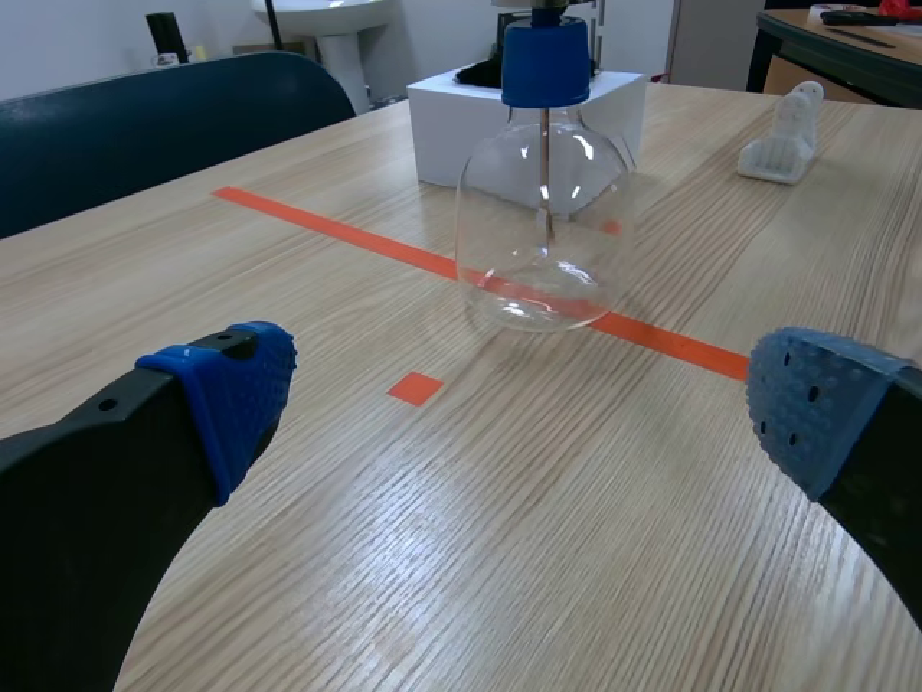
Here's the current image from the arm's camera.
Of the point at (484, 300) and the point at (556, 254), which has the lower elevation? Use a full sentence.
Of the point at (484, 300) and the point at (556, 254), the point at (484, 300) is lower.
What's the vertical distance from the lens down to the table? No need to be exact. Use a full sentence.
The lens's height over the table is 173 mm.
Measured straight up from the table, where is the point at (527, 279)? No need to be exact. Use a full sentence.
Relative to the table, the height of the point at (527, 279) is 41 mm.
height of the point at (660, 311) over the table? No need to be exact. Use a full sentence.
Relative to the table, the height of the point at (660, 311) is 0 mm.
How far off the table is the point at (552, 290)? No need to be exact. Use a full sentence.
Relative to the table, the height of the point at (552, 290) is 36 mm.
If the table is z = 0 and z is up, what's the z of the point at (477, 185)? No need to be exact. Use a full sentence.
The point at (477, 185) is 78 mm above the table.
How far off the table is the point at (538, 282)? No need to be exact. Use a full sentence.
The point at (538, 282) is 39 mm above the table.
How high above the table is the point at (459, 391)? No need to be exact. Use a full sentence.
The point at (459, 391) is 0 mm above the table.
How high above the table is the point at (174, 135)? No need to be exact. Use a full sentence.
Measured up from the table, the point at (174, 135) is at 22 mm.
